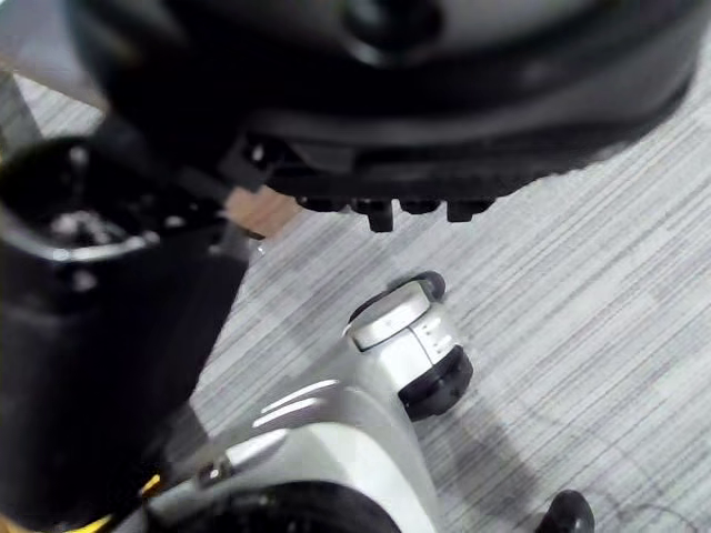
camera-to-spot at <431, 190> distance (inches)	2.7
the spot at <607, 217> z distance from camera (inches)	23.4
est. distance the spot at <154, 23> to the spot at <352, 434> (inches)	6.1
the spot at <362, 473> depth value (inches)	5.5
